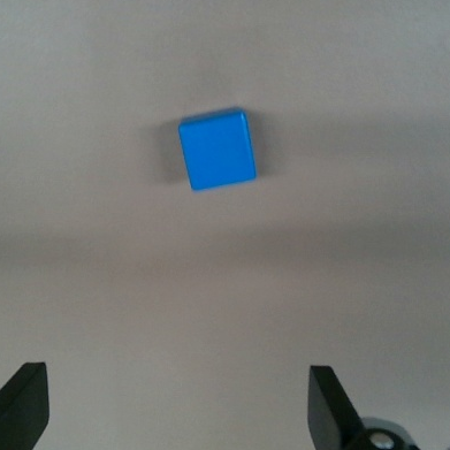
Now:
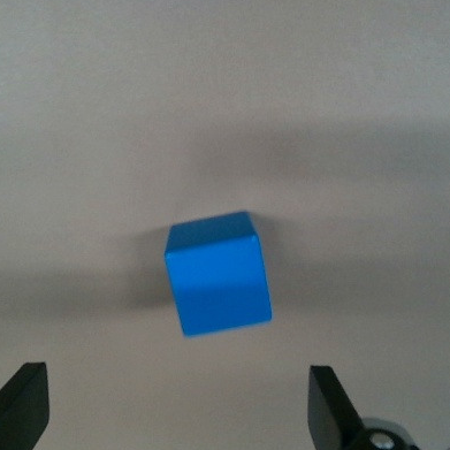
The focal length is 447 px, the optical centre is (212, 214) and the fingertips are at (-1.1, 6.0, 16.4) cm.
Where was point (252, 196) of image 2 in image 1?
[244, 94]
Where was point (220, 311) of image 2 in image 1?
[219, 170]
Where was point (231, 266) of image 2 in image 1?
[226, 136]
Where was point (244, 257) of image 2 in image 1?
[235, 130]
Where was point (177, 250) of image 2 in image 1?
[187, 124]
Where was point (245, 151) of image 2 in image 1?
[239, 58]
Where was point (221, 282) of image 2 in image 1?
[219, 149]
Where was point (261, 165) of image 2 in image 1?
[251, 70]
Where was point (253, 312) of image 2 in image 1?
[242, 171]
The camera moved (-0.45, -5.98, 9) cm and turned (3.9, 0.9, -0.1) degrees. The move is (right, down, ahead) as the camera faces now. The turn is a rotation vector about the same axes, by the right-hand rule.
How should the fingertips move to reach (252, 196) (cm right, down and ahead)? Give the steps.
In image 1: (244, 94)
Lens distortion: small
With the camera's turn undone = (244, 94) rotated by (-3.9, -0.9, 0.1) degrees = (237, 126)
Parallax in y = 126 - 196 = -70 px
Pixels from centre = 126 - 214 = -88 px
Depth = (focal length × move down - pixels from centre × move ahead) / parallax = (447 × (-5.98) - (-88) × 9) / (-70) = (-2673.06 - (-792)) / (-70) = -1881.06 / (-70) = 26.9 cm
Right of the camera = (x - centre x) × depth / focal length = (252 - 212) × 26.9 / 447 = 2.4 cm
Down from the camera = (y - centre y) × depth / focal length = (196 - 214) × 26.9 / 447 = -1.1 cm
Offset = (right, down, depth) - fingertips = (2.4, -1.1, 26.9) - (-1.1, 6.0, 16.4) = (3.5, -7.1, 10.5) cm
Between the fingers? no
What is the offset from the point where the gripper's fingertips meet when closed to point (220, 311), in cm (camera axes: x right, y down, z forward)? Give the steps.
In image 1: (219, 170)
Lens distortion: small
With the camera's turn undone = (219, 170) rotated by (-3.9, -0.9, 0.1) degrees = (212, 201)
Parallax in y = 201 - 311 = -110 px
Pixels from centre = 201 - 214 = -13 px
Depth = (focal length × move down - pixels from centre × move ahead) / parallax = (447 × (-5.98) - (-13) × 9) / (-110) = (-2673.06 - (-117)) / (-110) = -2556.06 / (-110) = 23.2 cm
Right of the camera = (x - centre x) × depth / focal length = (220 - 212) × 23.2 / 447 = 0.4 cm
Down from the camera = (y - centre y) × depth / focal length = (311 - 214) × 23.2 / 447 = 5.0 cm
Offset = (right, down, depth) - fingertips = (0.4, 5.0, 23.2) - (-1.1, 6.0, 16.4) = (1.5, -1.0, 6.8) cm
Between the fingers? no
